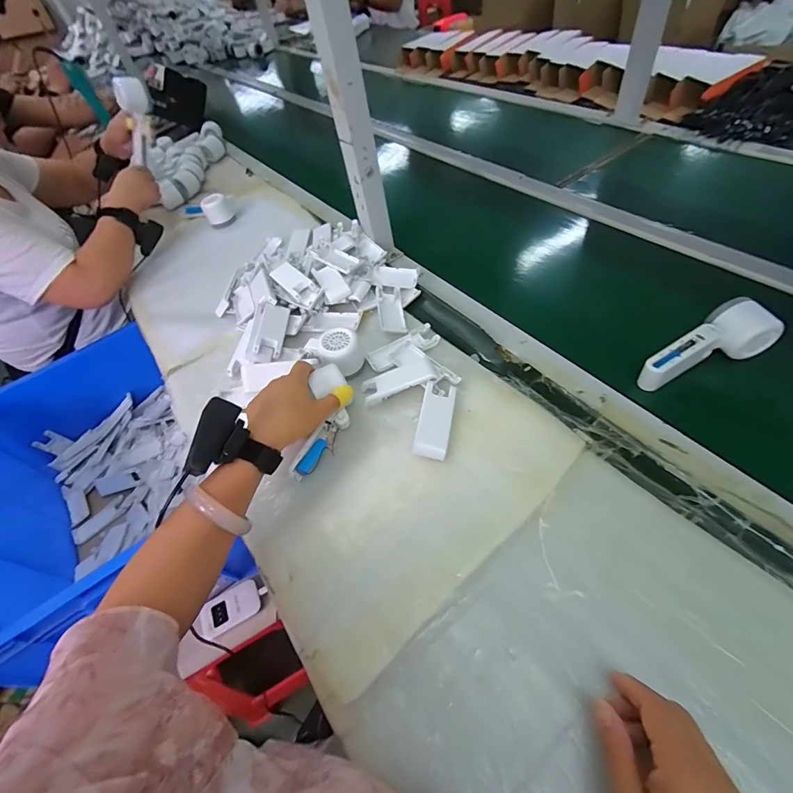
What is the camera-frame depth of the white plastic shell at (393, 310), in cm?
60.7
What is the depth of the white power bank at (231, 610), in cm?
64.4
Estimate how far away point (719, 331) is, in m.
0.45
